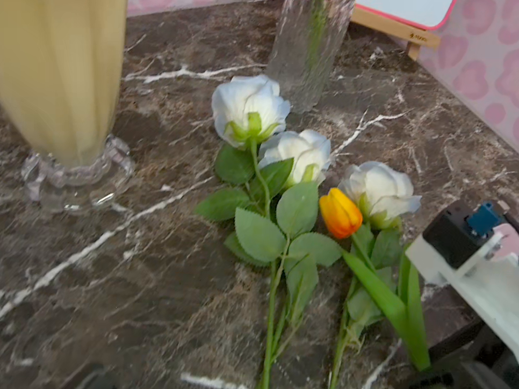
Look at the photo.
Input: Give the distance from the end effector fingertips to the orange tulip.
Output: About 0.246 meters from the orange tulip.
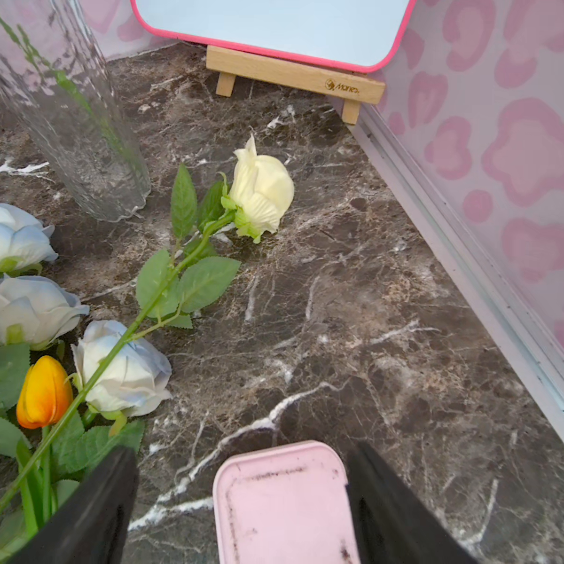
Input: Give the distance from the end effector fingertips to the easel.
Output: About 0.362 meters from the easel.
